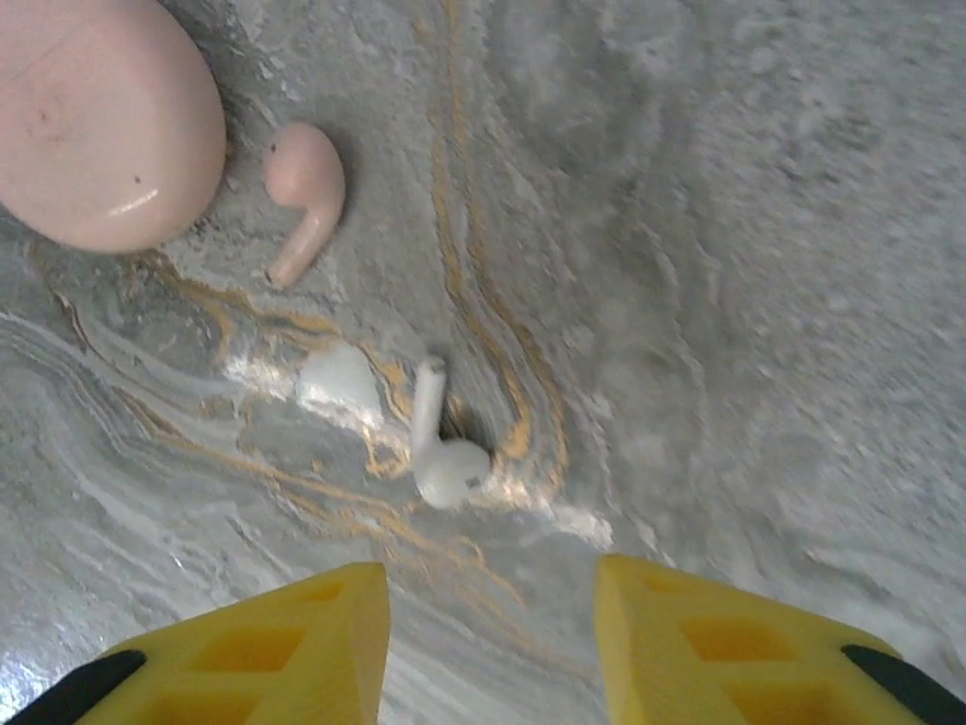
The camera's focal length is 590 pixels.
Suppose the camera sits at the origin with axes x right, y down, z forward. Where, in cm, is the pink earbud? (-3.3, -3.3, 10.8)
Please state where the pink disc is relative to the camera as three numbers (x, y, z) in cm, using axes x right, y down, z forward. (-6.6, -4.2, 10.0)
